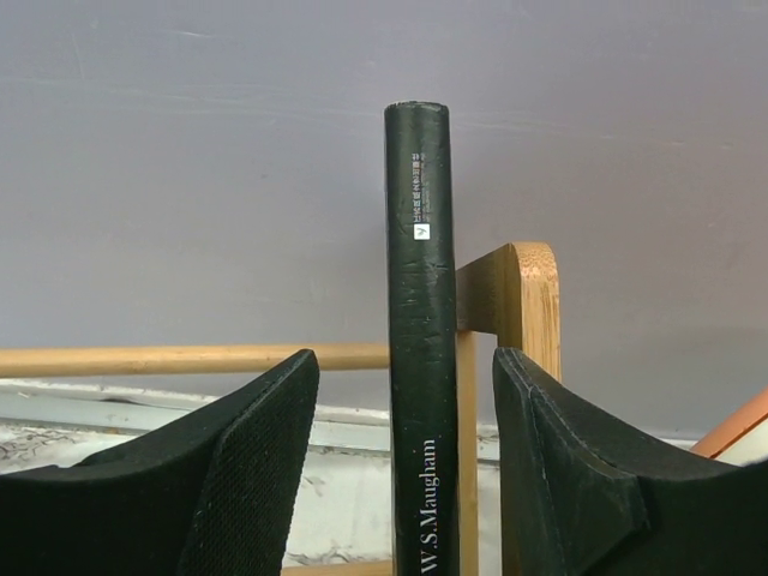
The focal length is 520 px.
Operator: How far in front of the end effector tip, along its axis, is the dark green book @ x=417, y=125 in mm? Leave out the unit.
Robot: 31
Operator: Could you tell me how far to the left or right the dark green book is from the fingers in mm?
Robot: right 4
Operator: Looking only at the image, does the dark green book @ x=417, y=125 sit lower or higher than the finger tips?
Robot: higher
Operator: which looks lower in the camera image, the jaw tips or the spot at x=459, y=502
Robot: the spot at x=459, y=502
